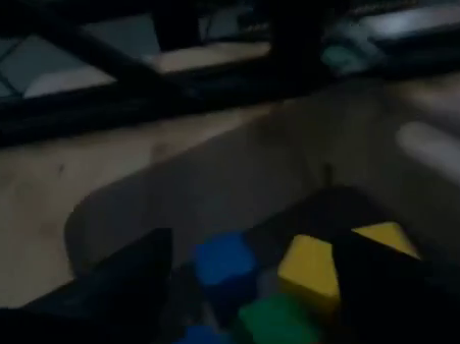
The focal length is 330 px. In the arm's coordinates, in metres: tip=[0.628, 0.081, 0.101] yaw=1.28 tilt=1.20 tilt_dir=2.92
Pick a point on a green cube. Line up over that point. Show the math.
Green cube: at (268, 323)
Where the gripper would land: (269, 320)
Error right in the picture ≈ 0.000 m
Error up in the picture ≈ -0.001 m
Picture right, in the arm's axes = (cos(yaw), sin(yaw)) = (cos(1.28), sin(1.28)) = (0.287, 0.958)
Picture up, in the arm's axes = (-sin(yaw), cos(yaw)) = (-0.958, 0.287)
Move = error right * picture right + error up * picture up = 0.000 * (0.287, 0.958) + (-0.001) * (-0.958, 0.287) = (0.001, 0.000) m
Target = tip + move = (0.628, 0.081) + (0.001, 0.000) = (0.629, 0.081) m
Distance to move = sqrt(0.001^2 + 0.000^2) = 0.001 m
Lined up before the move (within 0.02 m)? 0.001 < 0.02, so yes
